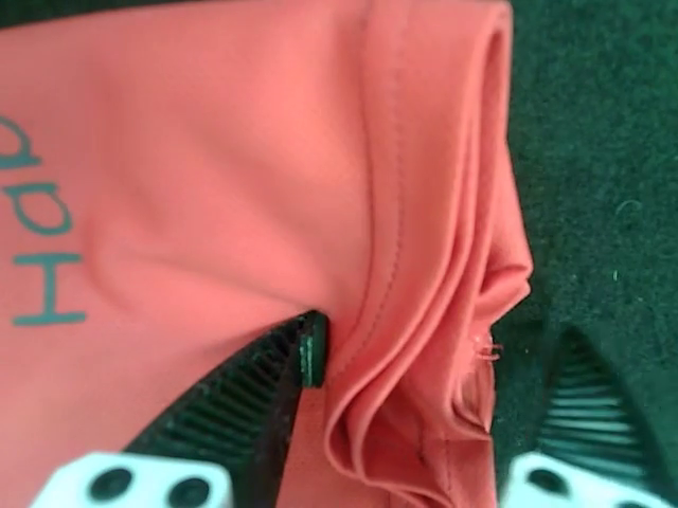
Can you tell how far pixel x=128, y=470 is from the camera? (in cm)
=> It's 7.7 centimetres away.
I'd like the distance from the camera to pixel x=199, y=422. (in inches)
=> It's 3.6 inches away.
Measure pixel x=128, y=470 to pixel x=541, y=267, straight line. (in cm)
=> About 9.9 centimetres apart.
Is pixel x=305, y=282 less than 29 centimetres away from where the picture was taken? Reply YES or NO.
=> YES
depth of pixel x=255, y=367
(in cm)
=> Roughly 10.5 centimetres from the viewpoint.
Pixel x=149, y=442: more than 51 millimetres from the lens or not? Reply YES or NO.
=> YES
